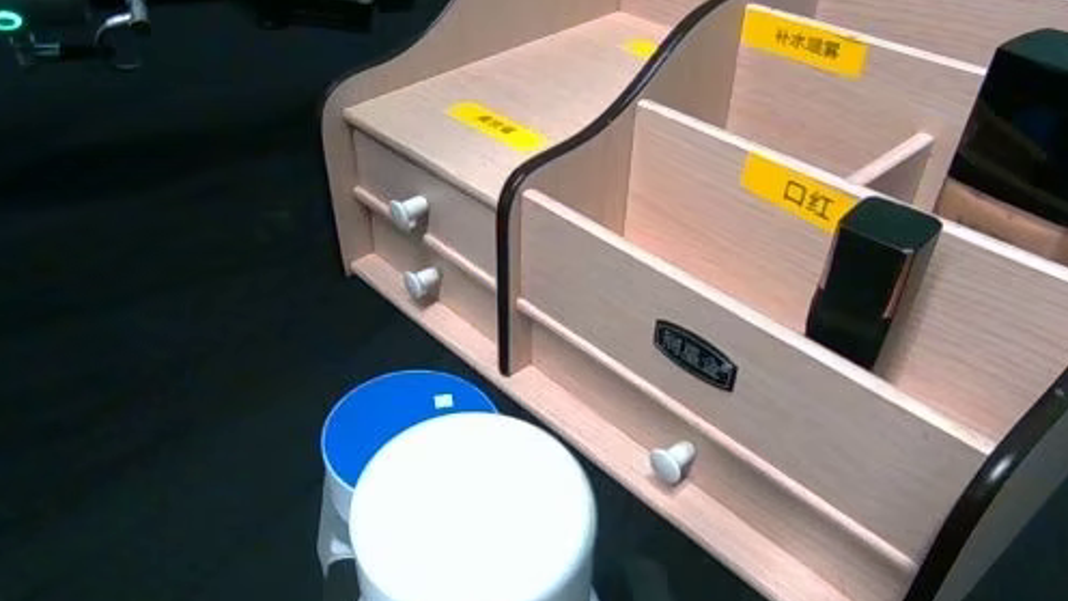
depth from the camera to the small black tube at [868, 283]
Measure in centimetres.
21.1 centimetres.

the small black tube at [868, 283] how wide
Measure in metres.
0.020 metres.

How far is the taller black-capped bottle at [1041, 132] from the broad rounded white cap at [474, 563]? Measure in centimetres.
20.7 centimetres.

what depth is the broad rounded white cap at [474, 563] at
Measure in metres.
0.113 metres.

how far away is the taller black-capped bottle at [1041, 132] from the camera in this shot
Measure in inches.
8.8 inches.

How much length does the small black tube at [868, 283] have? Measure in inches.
1.7 inches.

